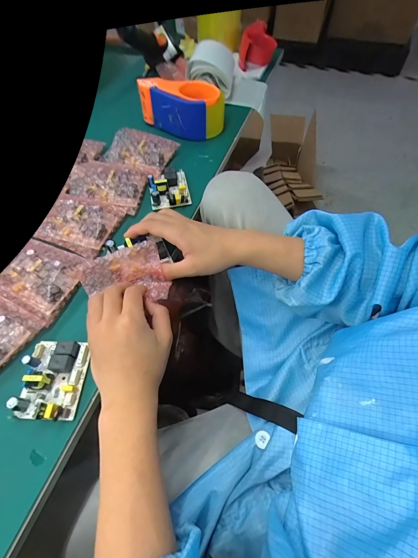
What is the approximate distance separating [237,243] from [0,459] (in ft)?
1.079

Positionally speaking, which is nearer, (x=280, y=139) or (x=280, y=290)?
(x=280, y=290)

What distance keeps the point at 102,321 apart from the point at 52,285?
103 millimetres

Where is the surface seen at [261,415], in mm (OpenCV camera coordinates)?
(68, 178, 355)

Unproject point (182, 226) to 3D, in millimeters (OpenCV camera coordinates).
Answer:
(-34, -66, 344)

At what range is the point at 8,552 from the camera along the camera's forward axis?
23.4cm

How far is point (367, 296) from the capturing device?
0.337m

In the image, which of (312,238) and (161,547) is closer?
(161,547)

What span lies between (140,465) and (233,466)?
0.530 feet

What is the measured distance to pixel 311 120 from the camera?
59.54 inches

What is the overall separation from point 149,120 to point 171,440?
57.2 centimetres

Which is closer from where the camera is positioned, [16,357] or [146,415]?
[146,415]

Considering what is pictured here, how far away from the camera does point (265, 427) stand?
0.350 meters

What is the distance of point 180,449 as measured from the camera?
0.358m

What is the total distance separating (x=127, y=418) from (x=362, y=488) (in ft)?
0.673

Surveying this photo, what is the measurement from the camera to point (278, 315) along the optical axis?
0.406m

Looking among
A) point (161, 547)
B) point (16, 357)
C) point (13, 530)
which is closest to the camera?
point (161, 547)

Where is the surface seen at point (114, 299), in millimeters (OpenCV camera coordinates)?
(-103, 22, 299)

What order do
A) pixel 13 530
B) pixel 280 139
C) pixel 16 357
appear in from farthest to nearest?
pixel 280 139
pixel 16 357
pixel 13 530

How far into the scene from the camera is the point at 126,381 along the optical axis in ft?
0.861

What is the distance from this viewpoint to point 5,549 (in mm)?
235

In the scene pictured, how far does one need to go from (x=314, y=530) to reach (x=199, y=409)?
0.583m

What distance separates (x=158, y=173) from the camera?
472 mm
